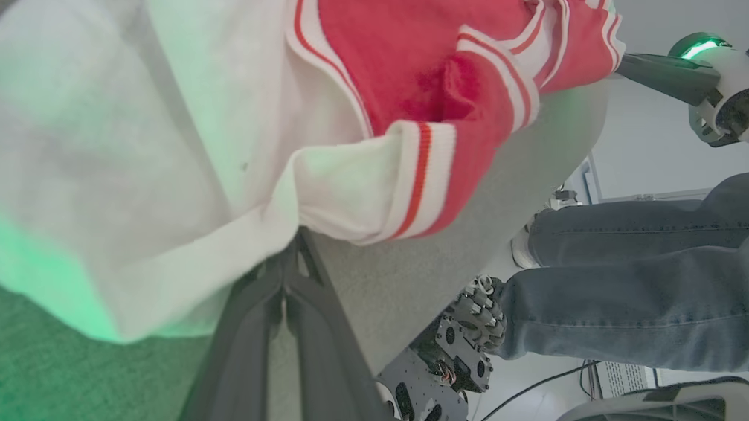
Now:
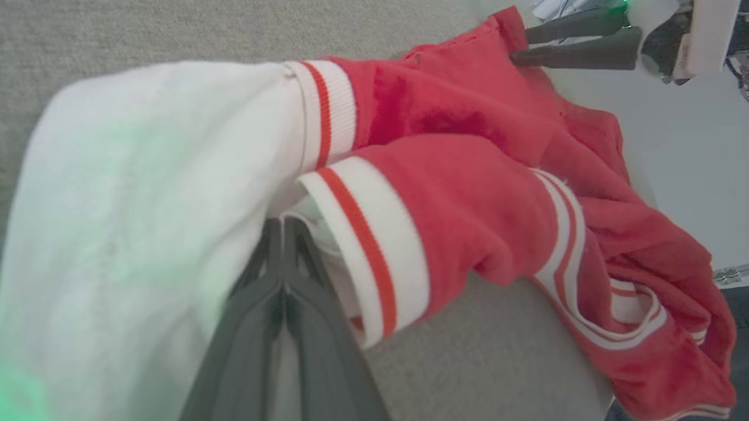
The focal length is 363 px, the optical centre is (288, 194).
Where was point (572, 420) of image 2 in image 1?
[494, 238]
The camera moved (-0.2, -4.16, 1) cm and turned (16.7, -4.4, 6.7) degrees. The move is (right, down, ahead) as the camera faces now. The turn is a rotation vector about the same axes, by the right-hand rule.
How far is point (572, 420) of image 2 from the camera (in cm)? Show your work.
In image 1: (494, 238)
Lens distortion: too large to triangulate
Depth ≈ 15.7 cm
